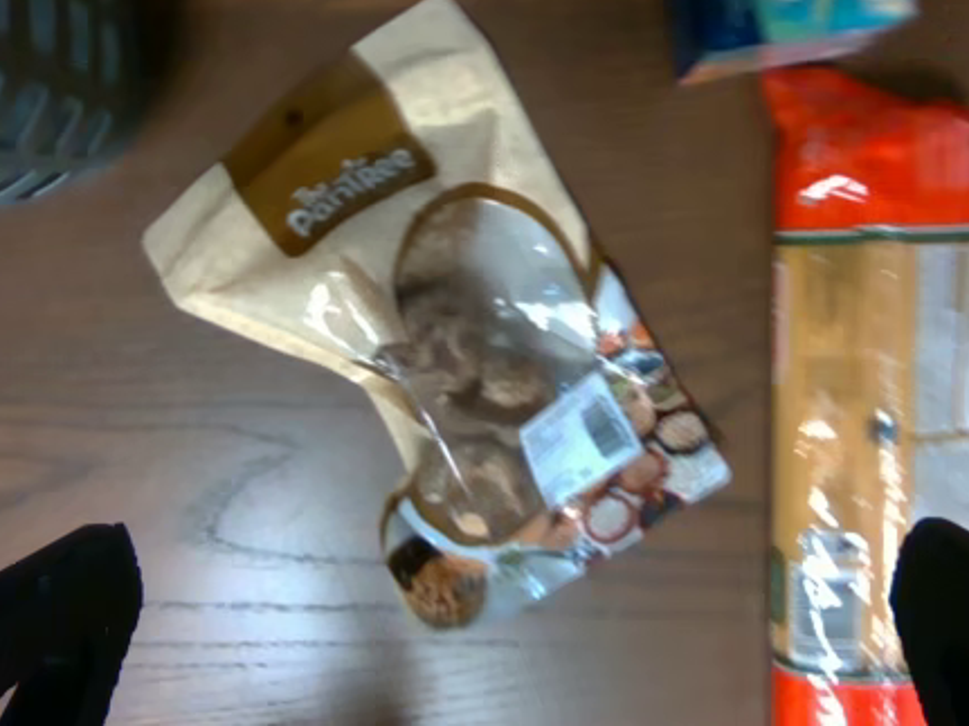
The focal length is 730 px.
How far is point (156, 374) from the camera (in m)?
0.31
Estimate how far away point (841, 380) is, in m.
0.28
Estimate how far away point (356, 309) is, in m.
0.26
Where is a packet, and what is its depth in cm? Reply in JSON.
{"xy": [376, 243], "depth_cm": 26.4}
